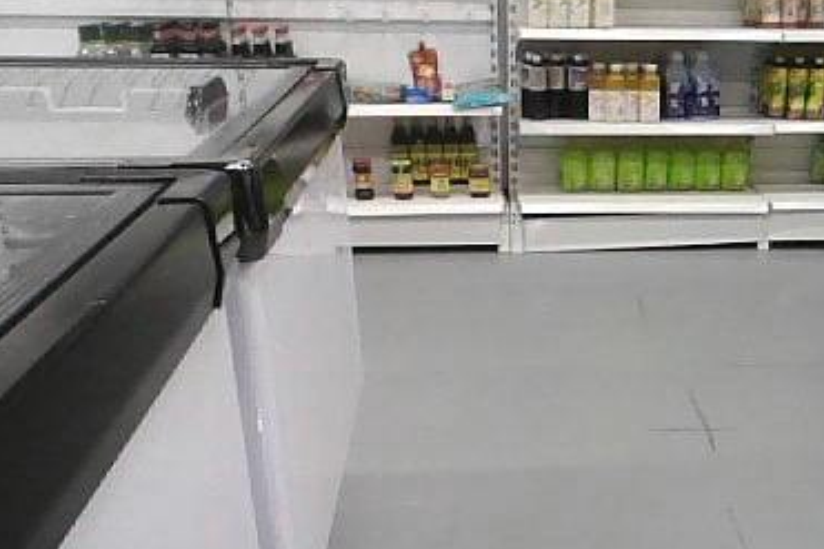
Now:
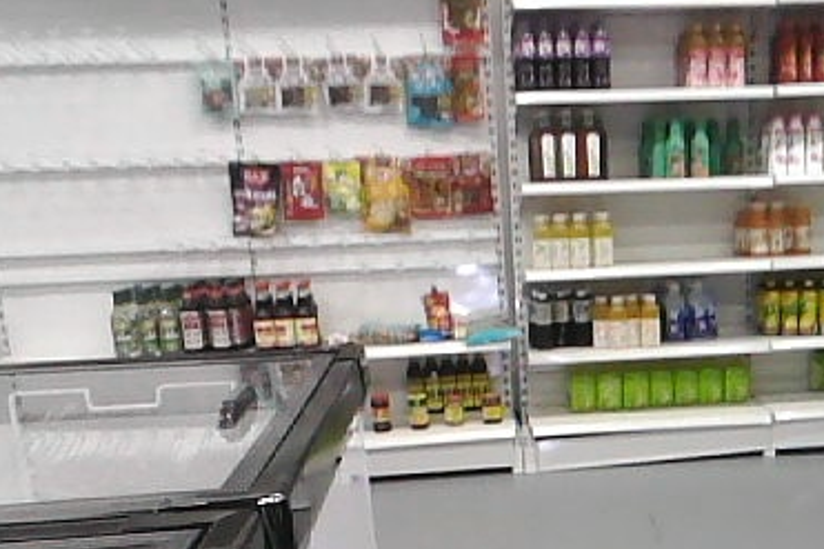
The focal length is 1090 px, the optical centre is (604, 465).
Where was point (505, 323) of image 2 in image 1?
[496, 87]
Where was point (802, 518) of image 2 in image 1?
[792, 308]
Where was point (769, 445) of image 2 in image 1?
[764, 237]
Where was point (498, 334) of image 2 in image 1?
[488, 98]
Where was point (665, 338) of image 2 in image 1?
[664, 114]
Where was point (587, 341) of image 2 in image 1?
[582, 112]
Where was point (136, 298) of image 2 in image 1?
[104, 36]
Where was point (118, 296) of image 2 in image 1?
[85, 32]
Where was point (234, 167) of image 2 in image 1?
out of view
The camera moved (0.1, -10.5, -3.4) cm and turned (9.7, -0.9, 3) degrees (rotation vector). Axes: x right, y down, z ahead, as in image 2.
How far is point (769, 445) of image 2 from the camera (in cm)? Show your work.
Match in image 1: (764, 237)
Lens distortion: small
Corrected for the turn = (764, 237) rotated by (-9.7, 0.9, -3) degrees = (771, 416)
Shift in y = 416 - 445 = -29 px
Pixels from centre = 416 - 465 = -49 px
Depth = (focal length * move down - pixels from centre * move ahead) / shift = (1090 * (-10.5) - (-49) * (-3.4)) / (-29) = (-11445 - 166.6) / (-29) = -11611.6 / (-29) = 400.4 cm
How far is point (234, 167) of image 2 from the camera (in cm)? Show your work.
Match in image 1: out of view, so can't triangulate
Depth by eye ≈ 385.7 cm
